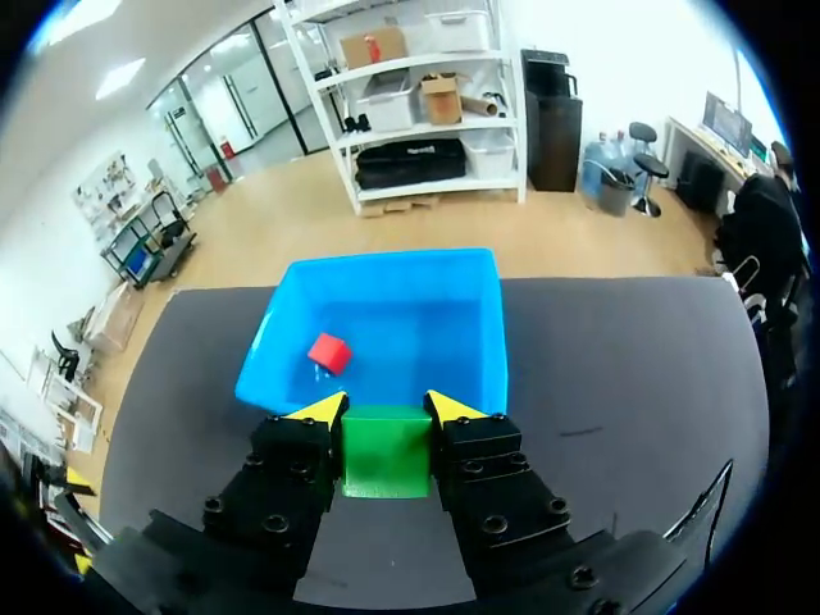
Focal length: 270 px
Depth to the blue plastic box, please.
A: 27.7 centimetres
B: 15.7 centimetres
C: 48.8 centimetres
A
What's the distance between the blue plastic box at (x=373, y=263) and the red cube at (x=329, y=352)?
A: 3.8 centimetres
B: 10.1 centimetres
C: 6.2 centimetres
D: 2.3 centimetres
B
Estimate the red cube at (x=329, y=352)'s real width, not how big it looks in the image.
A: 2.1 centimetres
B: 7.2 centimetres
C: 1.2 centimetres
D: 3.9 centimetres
D
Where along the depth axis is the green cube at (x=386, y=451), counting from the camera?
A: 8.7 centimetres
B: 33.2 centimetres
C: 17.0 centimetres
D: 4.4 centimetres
A
